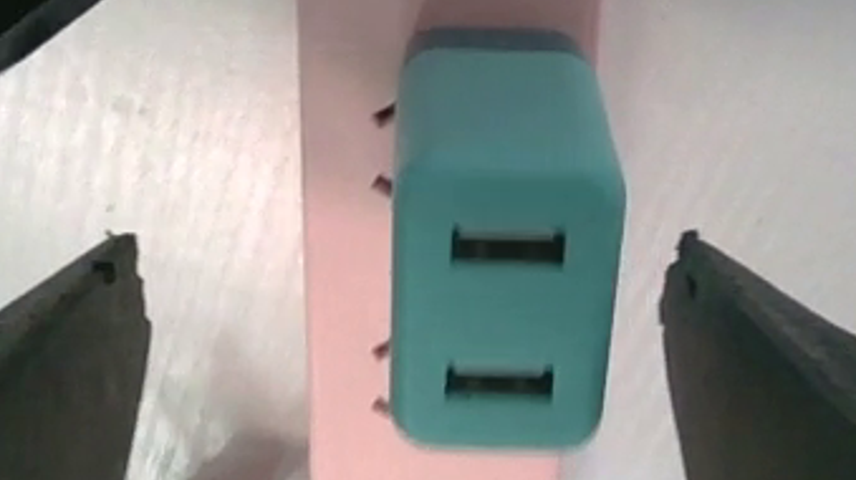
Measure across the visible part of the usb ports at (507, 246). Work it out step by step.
Actual span ≈ 1.3 cm
Endpoints: (450, 245), (564, 248)
Span in the image = √((564 - 450)² + (248 - 245)²) = 114 px
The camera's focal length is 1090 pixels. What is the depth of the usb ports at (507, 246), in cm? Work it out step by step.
Depth = focal length · actual span / span in the image = 1090 · 1.3 / 114 = 12.4 cm
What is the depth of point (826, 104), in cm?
19.2
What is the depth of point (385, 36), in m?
0.158
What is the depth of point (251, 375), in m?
0.218
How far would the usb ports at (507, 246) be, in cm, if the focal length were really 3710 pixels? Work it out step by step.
Depth = focal length · actual span / span in the image = 3710 · 1.3 / 114 = 42.3 cm
